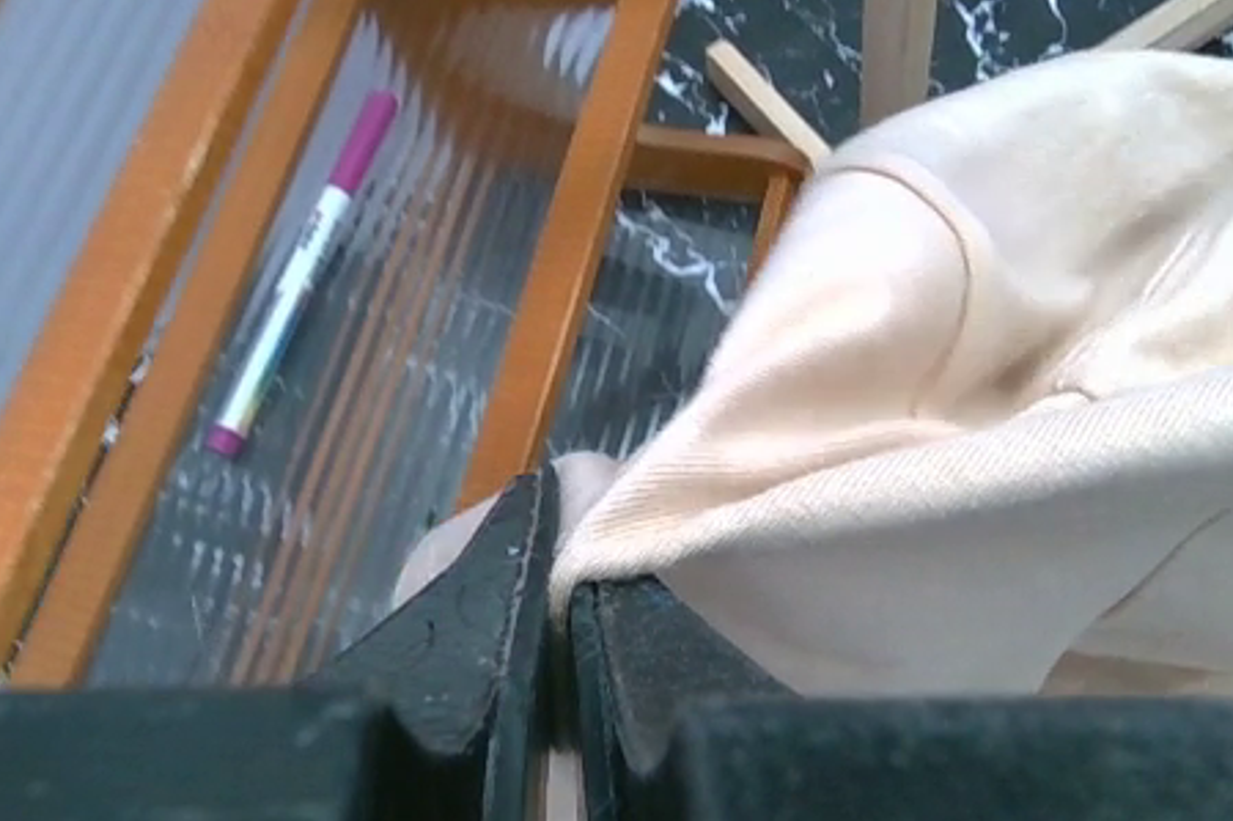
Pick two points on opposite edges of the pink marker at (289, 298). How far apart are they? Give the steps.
Physical size ≈ 14.2 cm
Edges: (219, 453), (383, 93)
Size in pixels = √((383 - 219)² + (453 - 93)²) = 396 px
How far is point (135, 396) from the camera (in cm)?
36.2
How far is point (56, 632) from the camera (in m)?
0.333
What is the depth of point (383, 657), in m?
0.085
